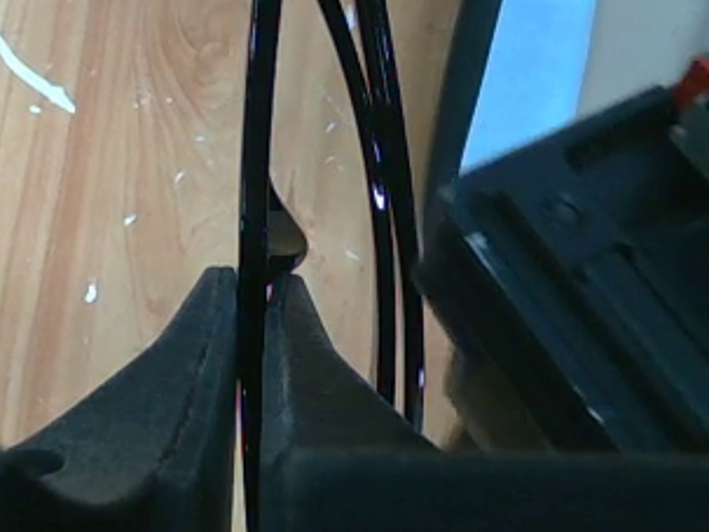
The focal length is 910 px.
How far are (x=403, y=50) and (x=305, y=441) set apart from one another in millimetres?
250

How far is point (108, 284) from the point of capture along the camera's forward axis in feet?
0.958

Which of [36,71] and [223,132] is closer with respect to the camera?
[36,71]

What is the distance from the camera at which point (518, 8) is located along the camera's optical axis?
12.21 inches

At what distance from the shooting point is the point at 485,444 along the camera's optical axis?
0.160 metres

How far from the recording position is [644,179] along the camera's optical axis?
97mm

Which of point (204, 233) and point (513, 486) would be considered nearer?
point (513, 486)

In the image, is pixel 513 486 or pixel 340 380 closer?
pixel 513 486

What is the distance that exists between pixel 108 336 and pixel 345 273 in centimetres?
8.4

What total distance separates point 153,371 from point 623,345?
49 millimetres

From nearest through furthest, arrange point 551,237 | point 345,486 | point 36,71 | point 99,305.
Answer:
point 345,486 < point 551,237 < point 36,71 < point 99,305

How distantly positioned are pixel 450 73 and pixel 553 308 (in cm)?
19.8

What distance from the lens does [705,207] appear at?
9.6 centimetres

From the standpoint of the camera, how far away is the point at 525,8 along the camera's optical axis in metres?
0.312

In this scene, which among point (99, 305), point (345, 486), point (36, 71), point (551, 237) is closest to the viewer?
point (345, 486)

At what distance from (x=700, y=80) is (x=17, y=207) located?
0.226 m

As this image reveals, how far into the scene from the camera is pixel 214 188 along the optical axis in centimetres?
29.9

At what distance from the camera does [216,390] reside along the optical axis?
0.320 feet

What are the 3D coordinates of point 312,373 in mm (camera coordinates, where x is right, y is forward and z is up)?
(-5, 101, -12)

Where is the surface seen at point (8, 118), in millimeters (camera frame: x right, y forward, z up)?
(-105, 268, 45)

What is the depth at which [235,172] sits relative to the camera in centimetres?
30.0

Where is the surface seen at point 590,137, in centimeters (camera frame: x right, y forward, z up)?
(2.5, 9.9, 1.4)
